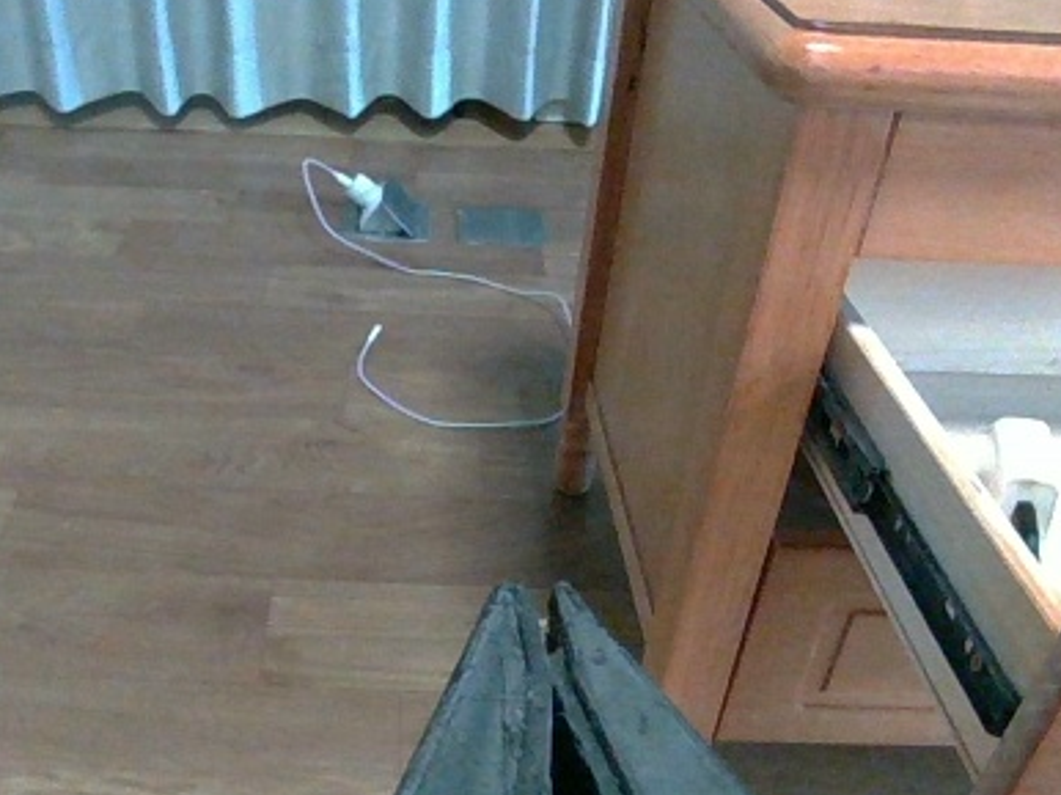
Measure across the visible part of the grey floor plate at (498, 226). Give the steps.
Real size ≈ 11.1 cm
Opposite edges: (460, 226), (542, 226)
Apparent size = 542 - 460 = 82 px
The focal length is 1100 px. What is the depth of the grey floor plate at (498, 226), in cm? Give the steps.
Distance from the camera = focal length × real size / apparent size = 1100 × 11.1 / 82 = 148.9 cm
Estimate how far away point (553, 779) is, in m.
0.080
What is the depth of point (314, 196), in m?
1.530
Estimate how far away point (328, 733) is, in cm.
76.2
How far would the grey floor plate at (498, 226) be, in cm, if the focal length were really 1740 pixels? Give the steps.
Distance from the camera = focal length × real size / apparent size = 1740 × 11.1 / 82 = 235.5 cm
